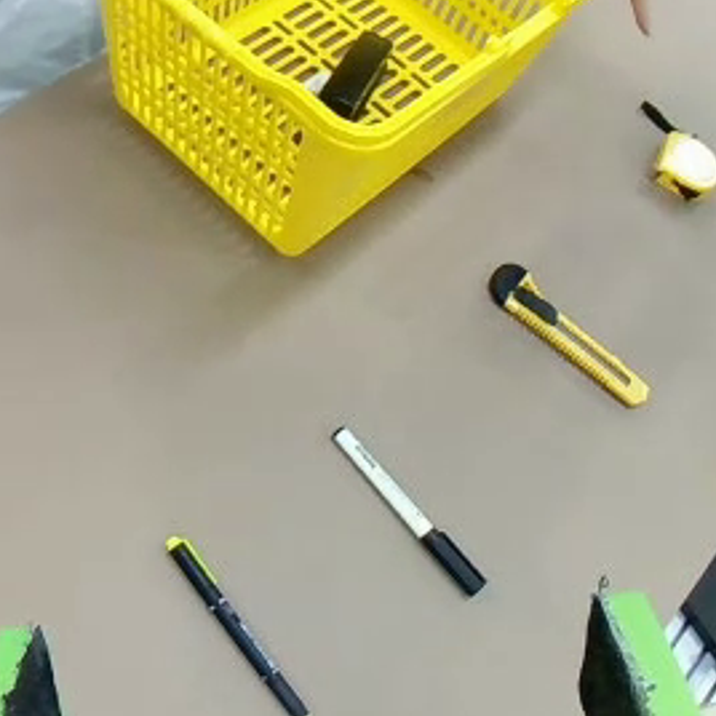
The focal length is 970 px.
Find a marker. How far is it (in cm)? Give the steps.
Pixel: (431, 538)
Endpoints: (339, 429), (477, 589)
Apparent size = √((477 − 339)² + (589 − 429)²) = 211 px
Real size ≈ 13.5 cm
Depth = focal length × real size / apparent size = 970 × 13.5 / 211 = 62.1 cm
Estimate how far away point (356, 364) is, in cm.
64.8
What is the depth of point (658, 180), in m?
0.784
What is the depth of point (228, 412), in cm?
61.6
